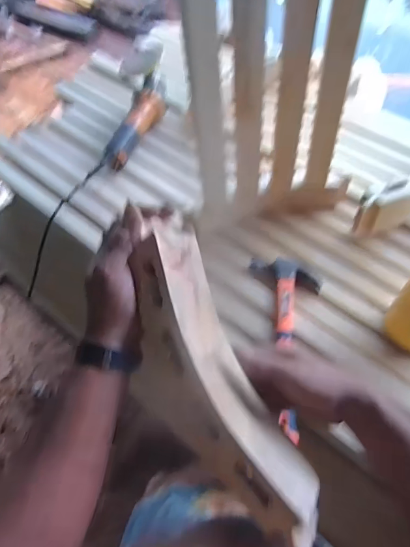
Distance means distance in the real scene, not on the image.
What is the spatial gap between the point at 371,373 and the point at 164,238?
0.419 metres

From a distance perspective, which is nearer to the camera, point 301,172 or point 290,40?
point 290,40

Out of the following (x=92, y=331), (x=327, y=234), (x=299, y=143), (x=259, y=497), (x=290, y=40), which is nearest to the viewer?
(x=259, y=497)

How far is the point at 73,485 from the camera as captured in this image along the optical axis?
34.6 cm

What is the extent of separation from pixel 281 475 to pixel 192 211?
49.6 cm

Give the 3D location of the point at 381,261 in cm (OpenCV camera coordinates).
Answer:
(32.6, -2.1, 67.3)

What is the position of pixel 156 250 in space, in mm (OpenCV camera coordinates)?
(-46, -21, 357)

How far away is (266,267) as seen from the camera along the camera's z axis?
0.681 metres

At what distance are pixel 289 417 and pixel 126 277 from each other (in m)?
0.319

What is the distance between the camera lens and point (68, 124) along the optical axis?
3.281ft

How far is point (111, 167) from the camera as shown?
862 mm

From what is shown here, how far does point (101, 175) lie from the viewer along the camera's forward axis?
851 millimetres

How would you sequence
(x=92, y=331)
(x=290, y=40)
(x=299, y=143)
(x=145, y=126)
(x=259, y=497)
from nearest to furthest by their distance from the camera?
(x=259, y=497) → (x=92, y=331) → (x=290, y=40) → (x=299, y=143) → (x=145, y=126)

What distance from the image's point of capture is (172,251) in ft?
1.236

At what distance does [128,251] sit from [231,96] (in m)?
0.320

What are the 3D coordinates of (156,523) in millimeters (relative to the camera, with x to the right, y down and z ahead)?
(-68, 356, 518)

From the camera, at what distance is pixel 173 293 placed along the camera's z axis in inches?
14.10

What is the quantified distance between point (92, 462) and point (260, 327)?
33.4 cm

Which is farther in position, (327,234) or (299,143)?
(327,234)

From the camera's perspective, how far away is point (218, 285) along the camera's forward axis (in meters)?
0.638

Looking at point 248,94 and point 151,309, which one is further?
point 248,94

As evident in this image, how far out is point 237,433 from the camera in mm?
331

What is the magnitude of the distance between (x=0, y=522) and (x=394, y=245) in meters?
0.708
